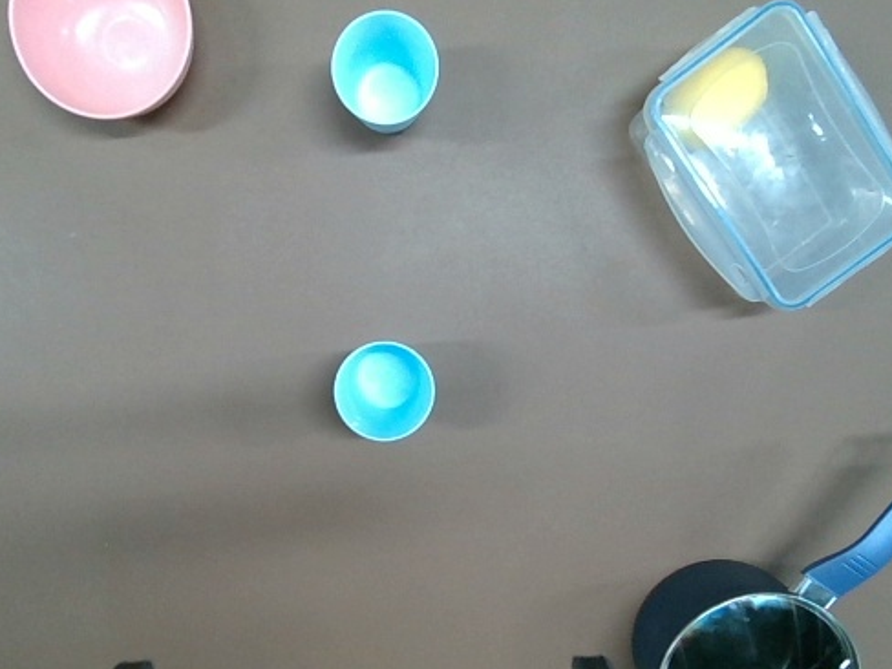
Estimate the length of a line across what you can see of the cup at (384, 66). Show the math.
Real size ≈ 8.1 cm
Edge pixels: (346, 28), (425, 107)
Size in pixels = sqrt((425 - 346)^2 + (107 - 28)^2) = 112 px
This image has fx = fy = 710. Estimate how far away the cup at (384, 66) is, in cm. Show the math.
Depth = focal length * real size / size in pixels = 710 * 8.1 / 112 = 51.3 cm
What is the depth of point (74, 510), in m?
0.639
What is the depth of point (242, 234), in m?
0.601
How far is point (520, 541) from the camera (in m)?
0.653
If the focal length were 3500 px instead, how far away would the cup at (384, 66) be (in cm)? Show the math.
Depth = focal length * real size / size in pixels = 3500 * 8.1 / 112 = 253.1 cm
